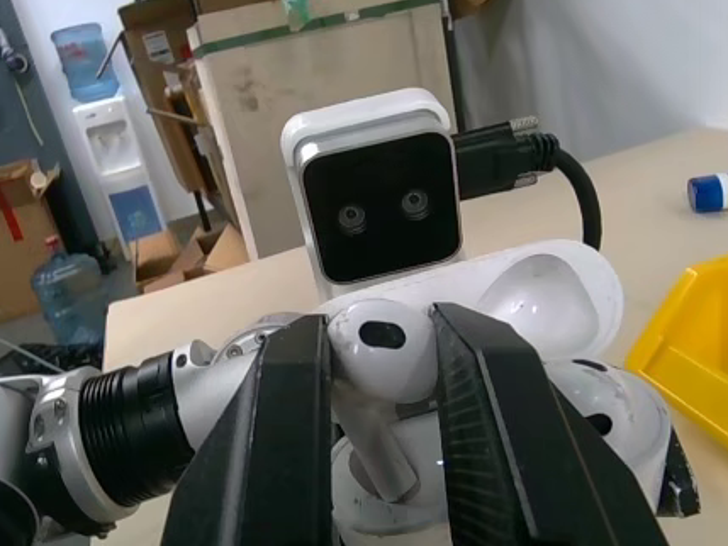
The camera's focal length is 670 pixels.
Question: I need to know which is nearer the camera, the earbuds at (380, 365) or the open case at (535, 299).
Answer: the earbuds

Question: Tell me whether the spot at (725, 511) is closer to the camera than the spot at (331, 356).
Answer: no

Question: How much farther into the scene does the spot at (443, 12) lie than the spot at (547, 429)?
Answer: approximately 1.122 m

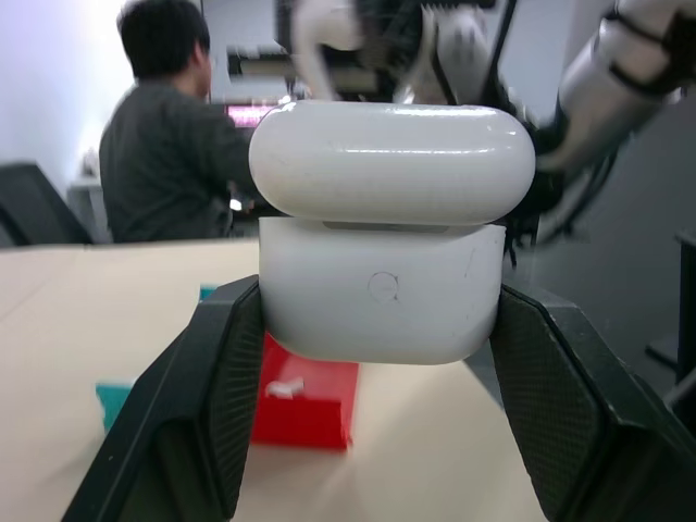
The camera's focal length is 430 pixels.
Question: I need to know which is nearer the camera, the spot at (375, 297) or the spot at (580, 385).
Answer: the spot at (580, 385)

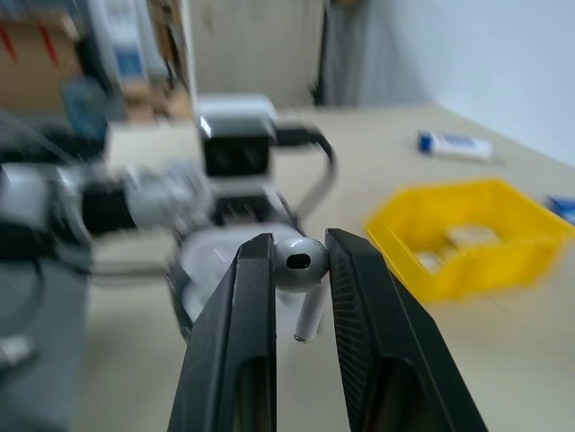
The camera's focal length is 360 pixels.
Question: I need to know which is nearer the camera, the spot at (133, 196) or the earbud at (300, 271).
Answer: the earbud at (300, 271)

